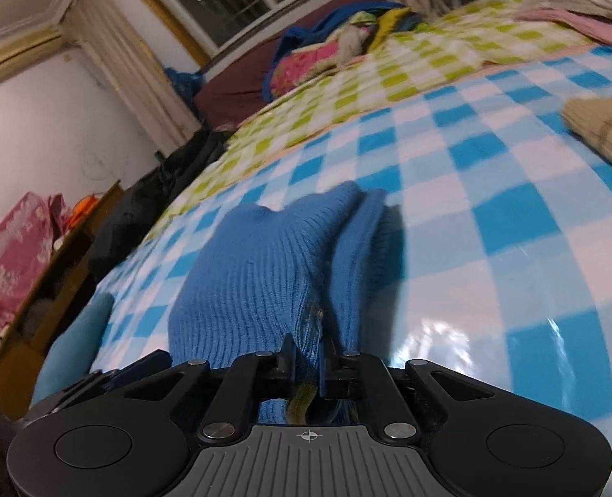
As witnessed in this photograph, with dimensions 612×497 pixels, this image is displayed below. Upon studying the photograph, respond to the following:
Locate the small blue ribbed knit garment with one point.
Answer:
(263, 278)

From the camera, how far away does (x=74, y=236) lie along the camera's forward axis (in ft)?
4.00

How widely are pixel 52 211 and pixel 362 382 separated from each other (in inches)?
78.17

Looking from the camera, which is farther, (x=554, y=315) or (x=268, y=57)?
(x=268, y=57)

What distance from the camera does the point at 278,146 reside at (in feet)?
2.03

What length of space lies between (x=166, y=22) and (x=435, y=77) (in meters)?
2.42

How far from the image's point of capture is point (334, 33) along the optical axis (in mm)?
1439

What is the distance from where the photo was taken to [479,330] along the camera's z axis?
14.1 centimetres

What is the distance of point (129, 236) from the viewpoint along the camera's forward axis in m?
0.88

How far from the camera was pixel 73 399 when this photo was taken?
174mm

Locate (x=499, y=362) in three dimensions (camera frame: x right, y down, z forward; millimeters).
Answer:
(96, 55, 124)

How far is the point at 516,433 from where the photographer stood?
0.05m

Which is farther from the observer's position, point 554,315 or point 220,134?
point 220,134

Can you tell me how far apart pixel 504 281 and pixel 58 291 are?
158.9 cm

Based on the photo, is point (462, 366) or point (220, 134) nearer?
point (462, 366)

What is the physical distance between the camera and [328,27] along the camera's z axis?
1.49 metres

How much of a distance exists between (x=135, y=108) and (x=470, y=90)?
2.51m

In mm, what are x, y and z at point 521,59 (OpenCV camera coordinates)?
(355, -323, 349)

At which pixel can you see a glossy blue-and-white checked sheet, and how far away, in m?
(496, 195), 0.199 m
